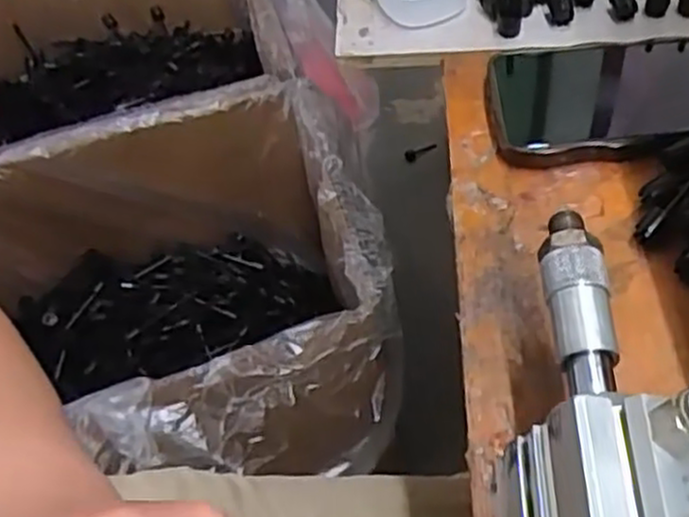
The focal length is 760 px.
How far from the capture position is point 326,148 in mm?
751

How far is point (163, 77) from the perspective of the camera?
1000mm

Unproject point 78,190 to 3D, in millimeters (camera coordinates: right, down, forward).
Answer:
(-273, -74, 858)

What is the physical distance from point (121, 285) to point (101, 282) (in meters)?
0.02

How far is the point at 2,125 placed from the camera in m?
1.06

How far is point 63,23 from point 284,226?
417mm

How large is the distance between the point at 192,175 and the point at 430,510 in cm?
49.5

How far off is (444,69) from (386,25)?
0.154 ft

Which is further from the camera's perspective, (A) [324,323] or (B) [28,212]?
(B) [28,212]

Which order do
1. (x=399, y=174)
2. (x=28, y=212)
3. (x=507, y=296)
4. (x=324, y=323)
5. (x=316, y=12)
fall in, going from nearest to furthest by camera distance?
(x=507, y=296) → (x=324, y=323) → (x=28, y=212) → (x=316, y=12) → (x=399, y=174)

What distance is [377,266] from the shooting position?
2.217ft

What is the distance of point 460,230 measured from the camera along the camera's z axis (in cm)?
36.7

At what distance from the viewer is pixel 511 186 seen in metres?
0.38

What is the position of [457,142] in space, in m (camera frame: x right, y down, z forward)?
(0.061, -0.062, 0.399)

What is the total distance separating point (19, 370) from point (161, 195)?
0.60 m

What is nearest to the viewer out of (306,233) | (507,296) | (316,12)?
(507,296)

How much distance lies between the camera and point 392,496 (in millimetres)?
518

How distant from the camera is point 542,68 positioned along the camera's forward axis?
47.4 centimetres

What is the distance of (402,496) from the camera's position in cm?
51.7

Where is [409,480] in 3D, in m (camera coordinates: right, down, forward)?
(0.048, 0.156, 0.550)

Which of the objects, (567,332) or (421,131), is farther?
(421,131)

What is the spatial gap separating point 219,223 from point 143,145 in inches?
5.75
